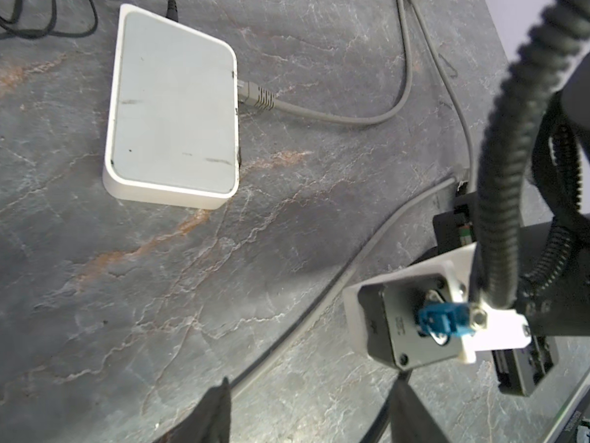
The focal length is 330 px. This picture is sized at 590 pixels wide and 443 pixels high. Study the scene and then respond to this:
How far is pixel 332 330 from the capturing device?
0.236 metres

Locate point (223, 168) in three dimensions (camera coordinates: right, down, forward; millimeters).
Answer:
(-42, -29, 197)

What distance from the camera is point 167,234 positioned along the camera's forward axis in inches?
7.59

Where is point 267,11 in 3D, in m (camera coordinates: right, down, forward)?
(-0.023, -0.168, 0.282)

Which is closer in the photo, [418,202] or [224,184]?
[224,184]

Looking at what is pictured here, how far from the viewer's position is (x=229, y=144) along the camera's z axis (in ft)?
0.667

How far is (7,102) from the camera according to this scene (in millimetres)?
168

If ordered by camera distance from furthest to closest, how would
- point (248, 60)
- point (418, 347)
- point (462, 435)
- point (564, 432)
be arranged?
point (564, 432)
point (462, 435)
point (248, 60)
point (418, 347)

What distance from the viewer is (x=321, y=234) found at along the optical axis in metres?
0.252

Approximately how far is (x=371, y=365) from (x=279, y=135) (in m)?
0.176

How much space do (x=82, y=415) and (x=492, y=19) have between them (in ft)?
2.686

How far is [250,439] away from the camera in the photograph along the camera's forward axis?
189mm

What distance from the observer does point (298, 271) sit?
23.3cm

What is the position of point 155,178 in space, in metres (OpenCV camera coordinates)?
(-0.072, -0.021, 0.175)

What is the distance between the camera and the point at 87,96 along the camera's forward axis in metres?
0.188

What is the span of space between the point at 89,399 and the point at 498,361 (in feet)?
0.676

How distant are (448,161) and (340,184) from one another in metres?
0.175

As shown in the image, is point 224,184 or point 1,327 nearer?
point 1,327

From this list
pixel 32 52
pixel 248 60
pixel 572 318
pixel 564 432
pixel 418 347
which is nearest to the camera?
pixel 418 347

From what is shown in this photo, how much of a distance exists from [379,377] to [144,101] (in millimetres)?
232

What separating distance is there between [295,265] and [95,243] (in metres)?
0.121

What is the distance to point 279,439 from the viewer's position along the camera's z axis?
19.7 centimetres

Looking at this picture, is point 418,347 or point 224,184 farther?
point 224,184
